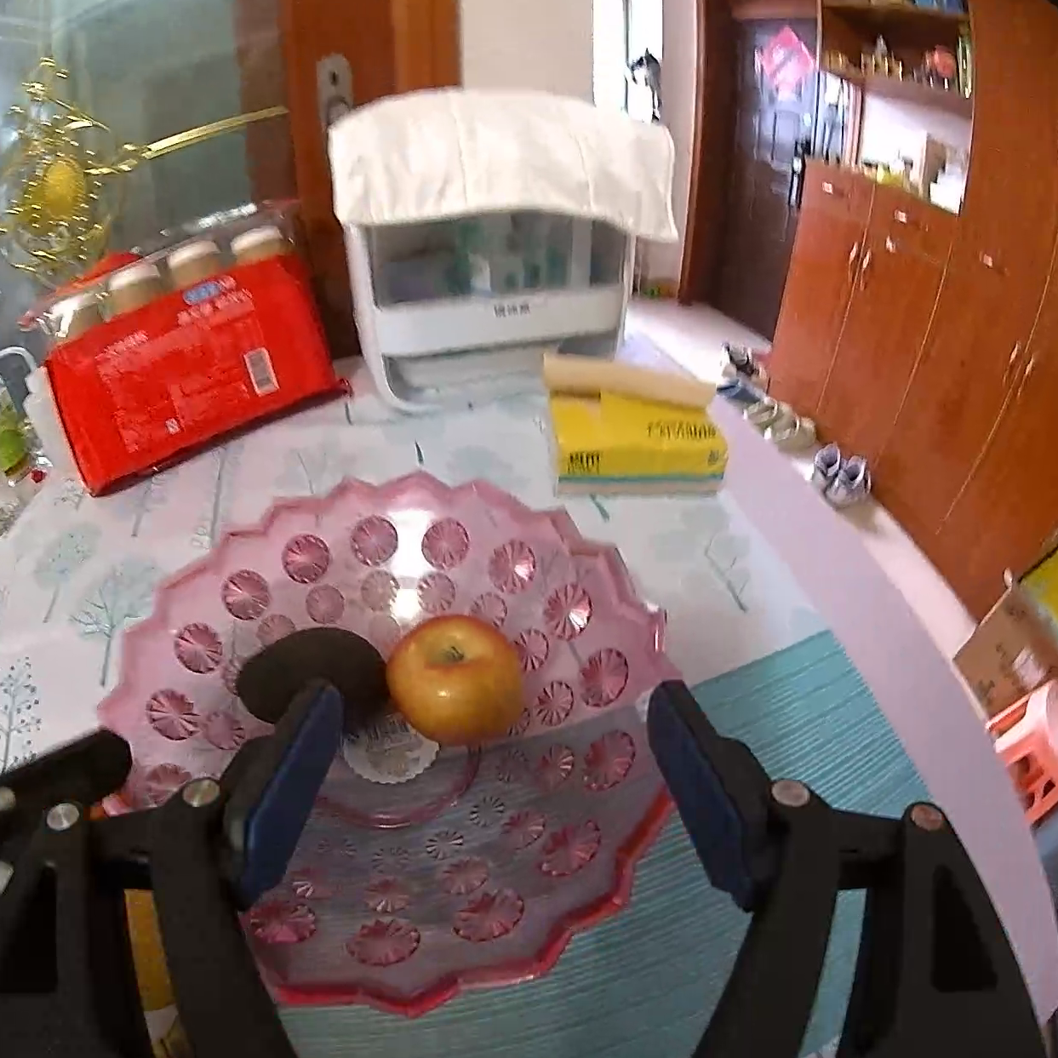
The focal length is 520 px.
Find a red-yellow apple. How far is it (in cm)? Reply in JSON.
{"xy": [454, 678], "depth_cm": 22.5}
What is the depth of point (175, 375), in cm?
40.3
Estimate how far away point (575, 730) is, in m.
0.234
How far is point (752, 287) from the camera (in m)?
2.409
